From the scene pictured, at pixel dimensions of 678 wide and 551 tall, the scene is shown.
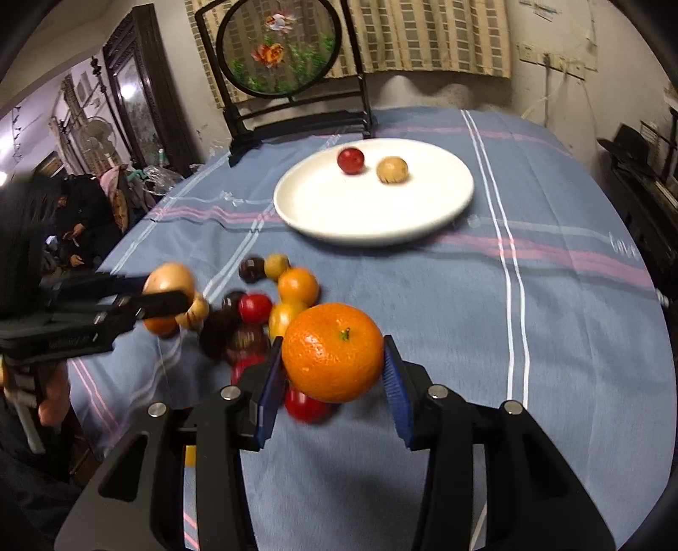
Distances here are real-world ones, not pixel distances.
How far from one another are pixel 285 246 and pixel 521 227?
27.4 centimetres

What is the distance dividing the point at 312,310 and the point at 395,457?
112 mm

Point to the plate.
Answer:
[373, 224]

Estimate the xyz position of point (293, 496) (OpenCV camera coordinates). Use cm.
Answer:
(-2.8, 14.5, 12.5)

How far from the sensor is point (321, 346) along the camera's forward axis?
101 millimetres

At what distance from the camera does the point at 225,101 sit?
502 millimetres

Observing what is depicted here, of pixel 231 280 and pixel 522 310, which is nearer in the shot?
pixel 522 310

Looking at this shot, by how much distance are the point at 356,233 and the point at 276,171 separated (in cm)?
29.1

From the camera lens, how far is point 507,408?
2.38 inches

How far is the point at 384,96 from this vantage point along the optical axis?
0.942 m

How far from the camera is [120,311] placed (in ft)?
0.360

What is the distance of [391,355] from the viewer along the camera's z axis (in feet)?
0.333

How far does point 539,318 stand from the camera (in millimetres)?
165

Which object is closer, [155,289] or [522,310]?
[155,289]

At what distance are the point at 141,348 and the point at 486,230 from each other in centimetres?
41.0

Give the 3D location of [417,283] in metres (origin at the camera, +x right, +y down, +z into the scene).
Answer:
(0.072, 0.006, 0.222)

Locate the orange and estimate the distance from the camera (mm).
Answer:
[333, 352], 100 mm

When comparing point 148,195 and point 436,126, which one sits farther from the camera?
point 148,195

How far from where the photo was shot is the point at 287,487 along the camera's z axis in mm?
130
